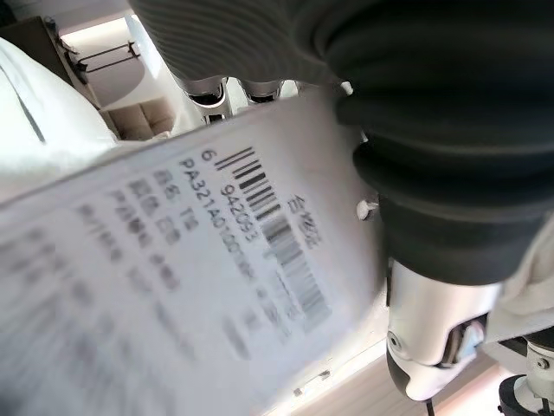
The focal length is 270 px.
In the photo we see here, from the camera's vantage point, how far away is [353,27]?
50mm

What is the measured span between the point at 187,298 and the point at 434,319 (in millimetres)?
62

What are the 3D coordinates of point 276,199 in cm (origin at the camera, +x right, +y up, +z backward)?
(-0.2, 0.7, -8.8)

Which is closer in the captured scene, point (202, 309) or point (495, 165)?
point (495, 165)

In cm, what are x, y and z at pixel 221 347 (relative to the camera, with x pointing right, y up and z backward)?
(-1.5, -3.1, -6.5)

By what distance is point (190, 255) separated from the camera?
0.236 ft

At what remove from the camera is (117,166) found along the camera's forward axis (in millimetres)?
72

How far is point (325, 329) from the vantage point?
7.2cm

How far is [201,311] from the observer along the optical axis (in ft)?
0.220

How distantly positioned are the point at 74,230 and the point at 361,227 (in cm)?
7.7

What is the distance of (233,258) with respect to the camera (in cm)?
7.4

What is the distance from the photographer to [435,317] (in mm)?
65

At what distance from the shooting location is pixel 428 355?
0.234 ft

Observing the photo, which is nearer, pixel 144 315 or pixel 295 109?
pixel 144 315

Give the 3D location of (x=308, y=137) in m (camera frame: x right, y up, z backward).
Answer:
(0.008, 0.027, -0.086)

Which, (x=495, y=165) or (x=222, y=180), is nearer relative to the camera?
(x=495, y=165)

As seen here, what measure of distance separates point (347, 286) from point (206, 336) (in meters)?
0.042

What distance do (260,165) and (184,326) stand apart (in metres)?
0.050

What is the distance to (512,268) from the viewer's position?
5.5 centimetres

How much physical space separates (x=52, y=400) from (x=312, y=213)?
7.7 cm
